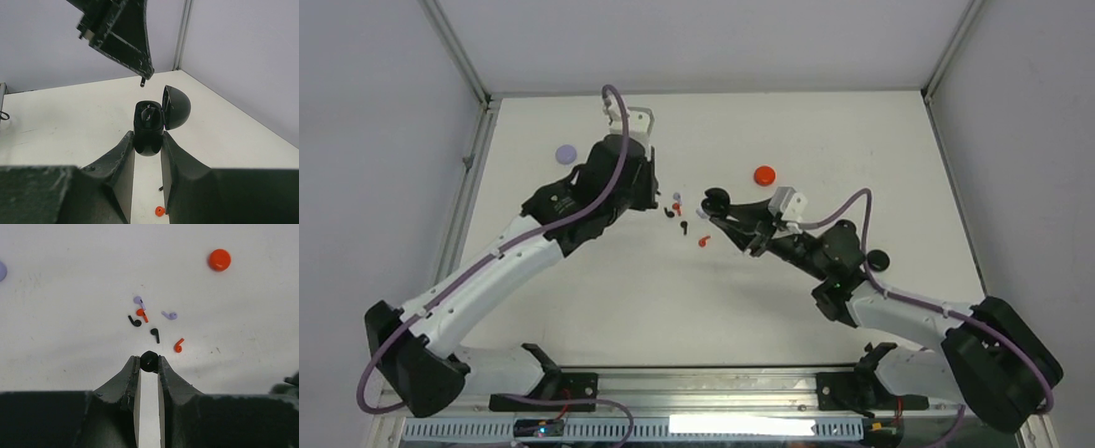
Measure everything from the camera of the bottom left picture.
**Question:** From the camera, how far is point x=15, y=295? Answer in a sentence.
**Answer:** From the viewpoint of this photo, point x=15, y=295 is 36.4cm away.

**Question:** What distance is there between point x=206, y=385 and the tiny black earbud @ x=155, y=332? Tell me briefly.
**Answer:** Straight-line distance, point x=206, y=385 to the tiny black earbud @ x=155, y=332: 15.4cm.

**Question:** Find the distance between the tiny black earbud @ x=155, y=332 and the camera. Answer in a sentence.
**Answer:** The camera is separated from the tiny black earbud @ x=155, y=332 by 37.8cm.

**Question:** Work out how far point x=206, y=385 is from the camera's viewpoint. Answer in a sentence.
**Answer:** Point x=206, y=385 lies at roughly 38.3cm from the camera.

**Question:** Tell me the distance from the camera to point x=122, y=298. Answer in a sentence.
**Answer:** In camera coordinates, point x=122, y=298 has a depth of 38.7cm.

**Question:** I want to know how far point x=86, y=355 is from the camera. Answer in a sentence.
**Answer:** From the viewpoint of this photo, point x=86, y=355 is 36.5cm away.

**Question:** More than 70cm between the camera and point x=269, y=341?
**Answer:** No.

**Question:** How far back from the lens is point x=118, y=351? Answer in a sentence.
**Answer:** The image puts point x=118, y=351 at a depth of 37.3cm.

